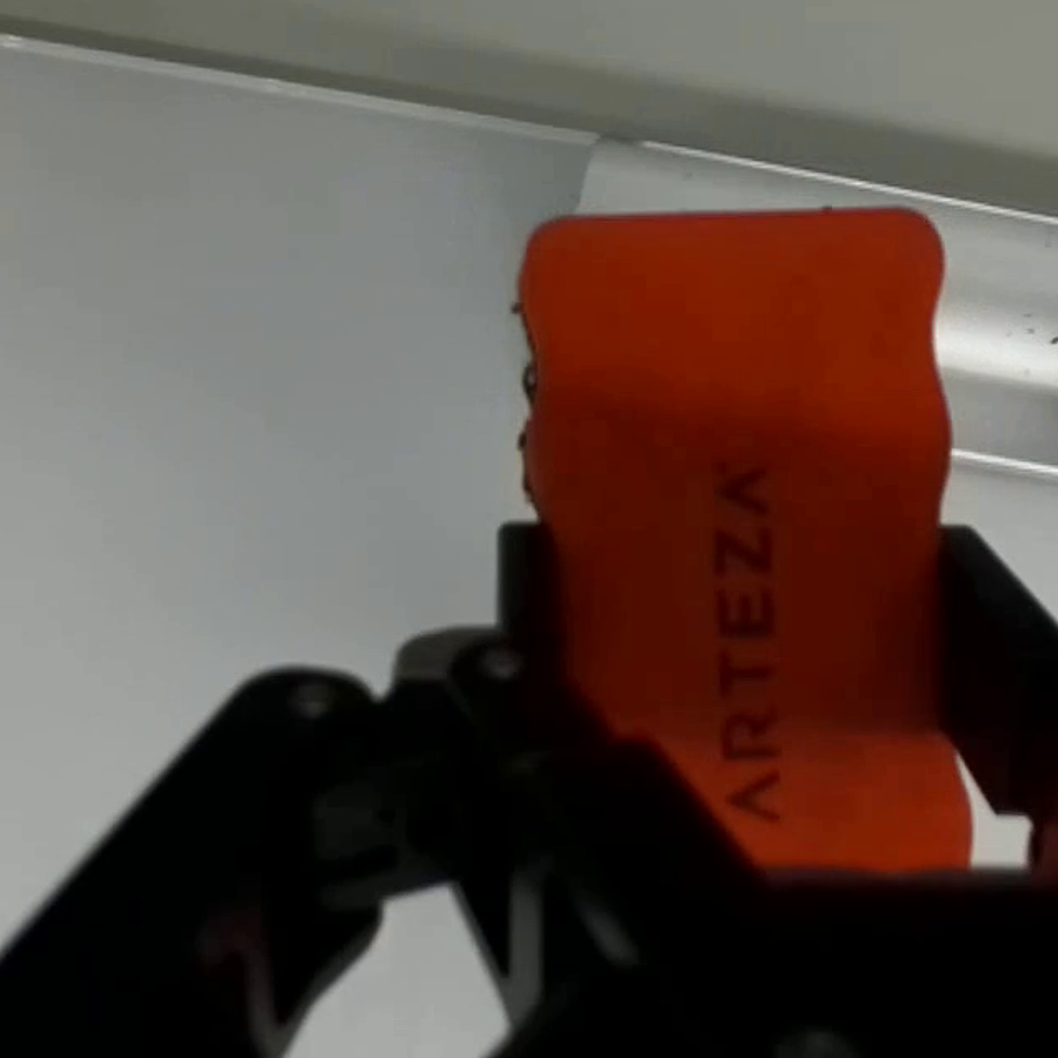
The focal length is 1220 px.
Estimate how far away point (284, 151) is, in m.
0.327
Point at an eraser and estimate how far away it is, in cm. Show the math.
Position in the image: (741, 427)
Edges: (551, 553), (936, 535)
Span in pixels = √((936 − 551)² + (553 − 535)²) = 385 px
Actual span ≈ 4.9 cm
Distance from the camera = focal length × actual span / span in pixels = 1220 × 4.9 / 385 = 15.5 cm
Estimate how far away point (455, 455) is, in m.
0.328
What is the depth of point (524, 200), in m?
0.325
